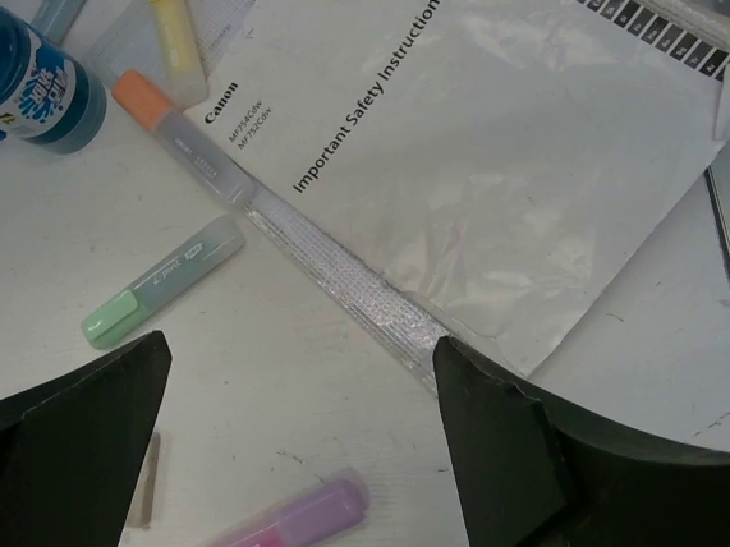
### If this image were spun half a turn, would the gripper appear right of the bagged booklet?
Yes

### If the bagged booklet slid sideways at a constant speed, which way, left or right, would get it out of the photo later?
Left

